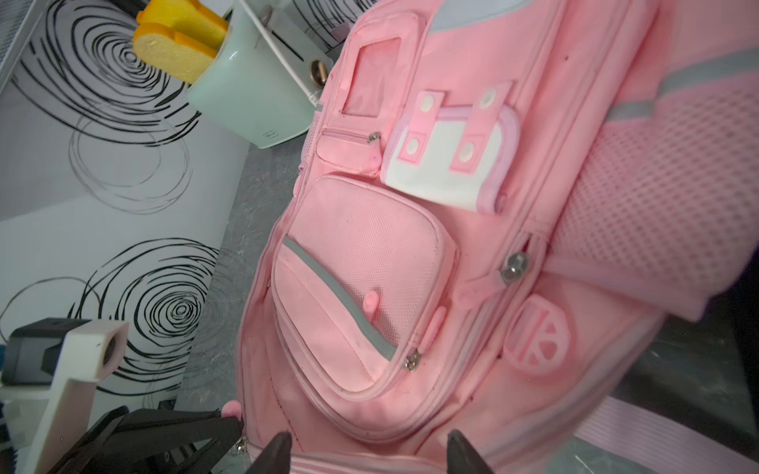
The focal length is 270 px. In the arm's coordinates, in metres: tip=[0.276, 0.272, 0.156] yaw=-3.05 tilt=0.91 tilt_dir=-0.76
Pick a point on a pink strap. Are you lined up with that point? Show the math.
Pink strap: pixel (623, 428)
Spot straight below the gripper: (459, 355)
Gap right in the picture ≈ 0.066 m
Gap up in the picture ≈ -0.041 m
Picture right, in the arm's axes = (cos(yaw), sin(yaw)) = (cos(-3.05), sin(-3.05)) = (-0.996, -0.091)
Picture up, in the arm's axes = (-sin(yaw), cos(yaw)) = (0.091, -0.996)
Move = gap right * picture right + gap up * picture up = 0.066 * (-0.996, -0.091) + (-0.041) * (0.091, -0.996) = (-0.069, 0.035) m
New position = tip + move = (0.276, 0.272) + (-0.069, 0.035) = (0.207, 0.307) m
Length of the move = sqrt((-0.069)^2 + 0.035^2) = 0.077 m
Lined up (within 0.02 m)? 0.077 >= 0.02, so no
